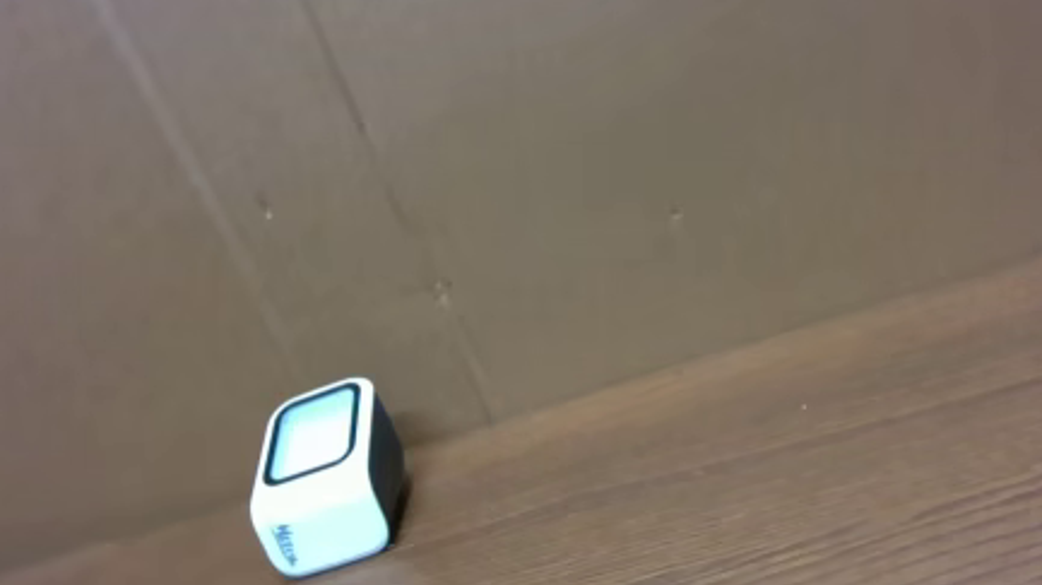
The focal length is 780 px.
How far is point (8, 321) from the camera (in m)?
0.671
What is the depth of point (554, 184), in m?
0.589
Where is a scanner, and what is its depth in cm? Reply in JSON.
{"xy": [321, 477], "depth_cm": 52.6}
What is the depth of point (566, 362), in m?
0.651
